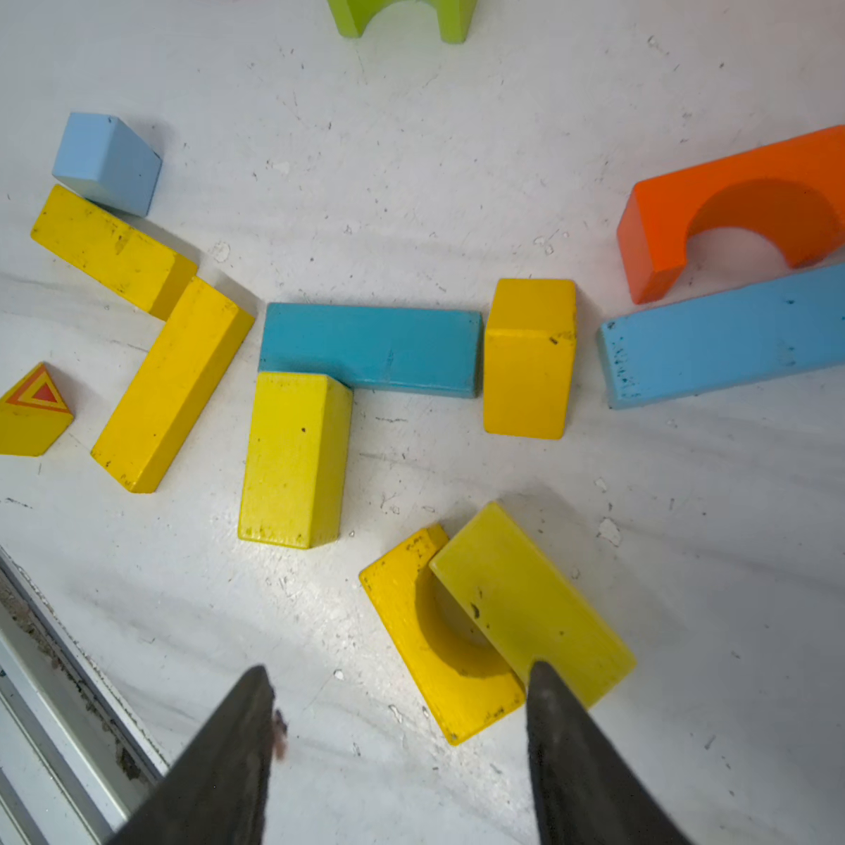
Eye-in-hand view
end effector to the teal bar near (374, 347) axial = 11 centimeters.
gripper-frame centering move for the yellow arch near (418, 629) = Right by 1 centimeter, down by 4 centimeters.
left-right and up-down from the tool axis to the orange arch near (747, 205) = Shift 11 centimeters right and 8 centimeters up.
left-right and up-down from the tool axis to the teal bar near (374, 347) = It's 1 centimeter left and 3 centimeters up in the gripper's frame.
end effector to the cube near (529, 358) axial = 9 centimeters.
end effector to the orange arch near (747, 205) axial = 11 centimeters.
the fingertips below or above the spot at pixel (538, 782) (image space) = Above.
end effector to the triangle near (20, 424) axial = 13 centimeters.
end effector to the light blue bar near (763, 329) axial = 9 centimeters.
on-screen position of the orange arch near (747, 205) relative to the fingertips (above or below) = Above.
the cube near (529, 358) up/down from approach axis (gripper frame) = The up/down offset of the cube near (529, 358) from the tool axis, in the gripper's frame, is 3 centimeters up.
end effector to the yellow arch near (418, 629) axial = 5 centimeters.
